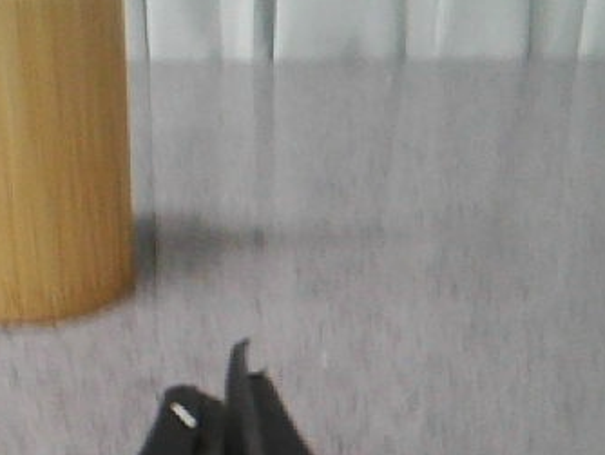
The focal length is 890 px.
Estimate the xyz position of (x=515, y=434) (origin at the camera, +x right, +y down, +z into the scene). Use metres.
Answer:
(0.068, 0.067, 0.302)

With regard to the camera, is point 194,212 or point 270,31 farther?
point 270,31

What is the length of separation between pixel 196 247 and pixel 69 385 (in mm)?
122

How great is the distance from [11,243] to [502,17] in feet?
1.772

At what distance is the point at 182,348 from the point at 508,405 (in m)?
0.119

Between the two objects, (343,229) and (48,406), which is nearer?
(48,406)

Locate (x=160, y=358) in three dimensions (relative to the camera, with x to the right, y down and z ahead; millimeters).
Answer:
(-54, 49, 335)

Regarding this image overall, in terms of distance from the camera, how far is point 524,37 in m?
0.770

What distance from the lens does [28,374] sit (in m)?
0.321

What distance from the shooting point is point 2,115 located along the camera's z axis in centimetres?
31.6

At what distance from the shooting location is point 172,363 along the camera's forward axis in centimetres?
33.1

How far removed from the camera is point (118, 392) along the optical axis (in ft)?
1.027

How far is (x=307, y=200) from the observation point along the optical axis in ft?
1.581

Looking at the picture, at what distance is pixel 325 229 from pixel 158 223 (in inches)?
3.32

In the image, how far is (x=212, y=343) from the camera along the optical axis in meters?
0.346

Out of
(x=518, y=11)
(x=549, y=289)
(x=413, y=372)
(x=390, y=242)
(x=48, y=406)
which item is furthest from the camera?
(x=518, y=11)

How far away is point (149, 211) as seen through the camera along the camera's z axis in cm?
46.4

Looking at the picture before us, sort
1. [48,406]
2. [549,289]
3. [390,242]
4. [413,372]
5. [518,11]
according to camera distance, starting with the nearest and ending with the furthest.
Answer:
1. [48,406]
2. [413,372]
3. [549,289]
4. [390,242]
5. [518,11]

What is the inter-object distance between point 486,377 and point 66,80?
0.610 feet

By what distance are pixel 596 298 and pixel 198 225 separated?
18.6 centimetres

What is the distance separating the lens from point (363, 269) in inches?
16.09

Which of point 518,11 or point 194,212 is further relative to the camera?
point 518,11

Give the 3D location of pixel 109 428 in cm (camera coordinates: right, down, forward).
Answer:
(-6.4, 6.7, 29.4)
